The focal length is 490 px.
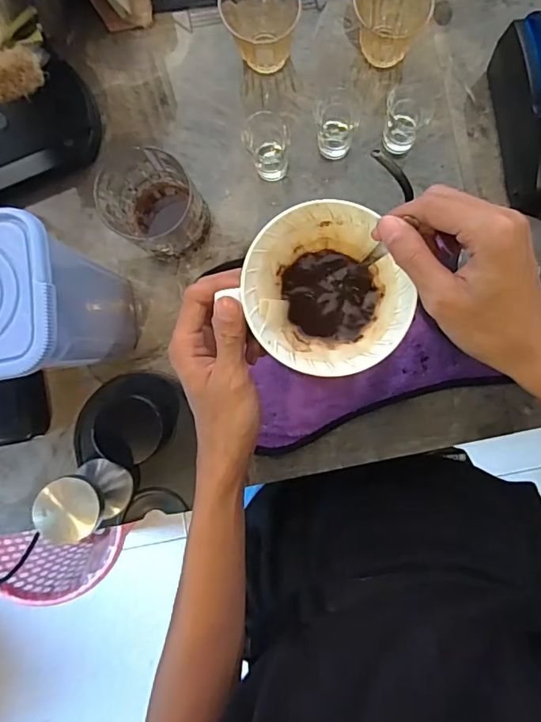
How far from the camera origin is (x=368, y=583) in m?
0.402

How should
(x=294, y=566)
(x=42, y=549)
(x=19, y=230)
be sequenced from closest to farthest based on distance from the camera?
(x=19, y=230), (x=294, y=566), (x=42, y=549)

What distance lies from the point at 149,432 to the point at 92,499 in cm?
7.6

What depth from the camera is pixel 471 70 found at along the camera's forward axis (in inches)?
19.00

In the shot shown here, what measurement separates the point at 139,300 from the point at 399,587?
0.354 meters

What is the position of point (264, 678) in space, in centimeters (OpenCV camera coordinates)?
(-0.1, 20.1, 33.3)

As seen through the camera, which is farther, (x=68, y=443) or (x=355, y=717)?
(x=68, y=443)

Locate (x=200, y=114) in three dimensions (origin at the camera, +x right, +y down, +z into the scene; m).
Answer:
(-0.071, -0.261, 0.511)

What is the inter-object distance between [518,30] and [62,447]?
589 mm

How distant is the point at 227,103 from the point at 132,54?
11.3cm

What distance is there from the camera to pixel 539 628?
1.053ft

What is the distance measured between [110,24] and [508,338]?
518mm

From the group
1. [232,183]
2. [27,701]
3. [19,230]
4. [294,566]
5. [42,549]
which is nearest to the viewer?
[19,230]

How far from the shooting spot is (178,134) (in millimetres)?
511

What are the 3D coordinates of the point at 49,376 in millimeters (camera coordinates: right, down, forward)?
(-212, 11, 521)

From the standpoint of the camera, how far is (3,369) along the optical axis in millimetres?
324

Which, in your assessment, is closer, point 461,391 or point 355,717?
point 355,717

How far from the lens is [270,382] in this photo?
50.1 centimetres

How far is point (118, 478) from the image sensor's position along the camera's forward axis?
1.606 feet

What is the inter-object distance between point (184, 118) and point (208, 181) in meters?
0.073

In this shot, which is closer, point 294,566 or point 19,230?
point 19,230

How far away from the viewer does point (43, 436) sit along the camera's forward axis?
0.525 meters

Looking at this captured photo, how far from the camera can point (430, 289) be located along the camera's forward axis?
268 mm
